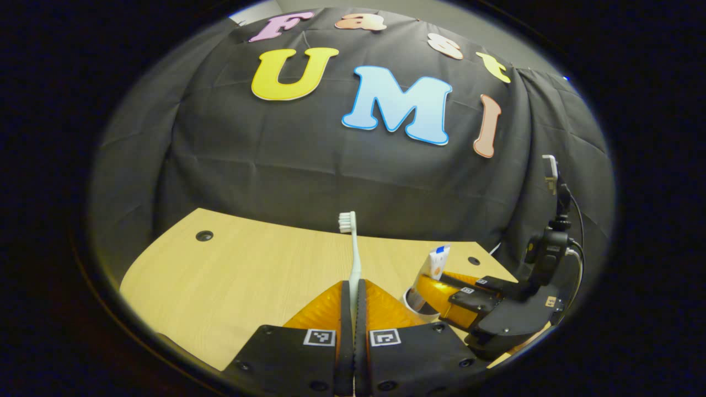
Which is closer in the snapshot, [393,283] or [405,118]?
[393,283]

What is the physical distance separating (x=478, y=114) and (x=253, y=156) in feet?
3.155

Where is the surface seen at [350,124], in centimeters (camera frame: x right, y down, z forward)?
(-0.9, -32.4, 58.8)

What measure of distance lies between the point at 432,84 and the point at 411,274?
78.9 centimetres

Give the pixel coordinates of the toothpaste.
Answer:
[433,267]

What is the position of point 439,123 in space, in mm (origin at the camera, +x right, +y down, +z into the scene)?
(340, -351, 570)

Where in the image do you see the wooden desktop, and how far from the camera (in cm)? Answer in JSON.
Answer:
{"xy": [242, 281], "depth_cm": 29.9}

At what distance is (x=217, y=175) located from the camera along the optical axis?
59.1cm

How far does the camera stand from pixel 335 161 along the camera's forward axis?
627mm

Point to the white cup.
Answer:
[415, 305]

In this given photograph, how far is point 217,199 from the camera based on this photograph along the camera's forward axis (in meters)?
0.627

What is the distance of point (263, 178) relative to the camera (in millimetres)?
625

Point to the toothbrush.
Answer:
(357,264)

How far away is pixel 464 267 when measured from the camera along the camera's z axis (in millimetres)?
495

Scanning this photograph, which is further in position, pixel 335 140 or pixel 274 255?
pixel 335 140

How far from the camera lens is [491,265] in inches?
19.88

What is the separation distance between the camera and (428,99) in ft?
1.746

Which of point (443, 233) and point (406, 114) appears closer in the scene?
point (406, 114)

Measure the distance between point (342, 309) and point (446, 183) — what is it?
712 mm

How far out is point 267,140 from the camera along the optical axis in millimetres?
579

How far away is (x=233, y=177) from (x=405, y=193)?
2.349ft
